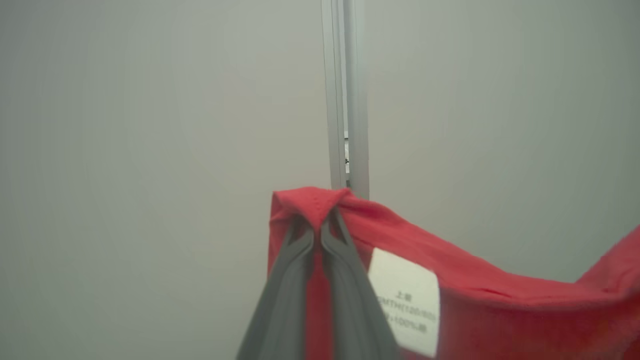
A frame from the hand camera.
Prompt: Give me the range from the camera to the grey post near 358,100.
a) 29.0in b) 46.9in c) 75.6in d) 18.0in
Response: d

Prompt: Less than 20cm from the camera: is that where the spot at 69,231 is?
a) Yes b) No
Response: b

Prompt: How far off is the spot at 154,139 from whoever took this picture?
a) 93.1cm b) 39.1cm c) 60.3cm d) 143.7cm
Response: b

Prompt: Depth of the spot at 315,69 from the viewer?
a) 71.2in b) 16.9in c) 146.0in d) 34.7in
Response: b

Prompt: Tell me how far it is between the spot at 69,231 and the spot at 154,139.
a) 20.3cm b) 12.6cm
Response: a

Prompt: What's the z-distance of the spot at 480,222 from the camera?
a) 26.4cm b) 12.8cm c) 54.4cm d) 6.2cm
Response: c

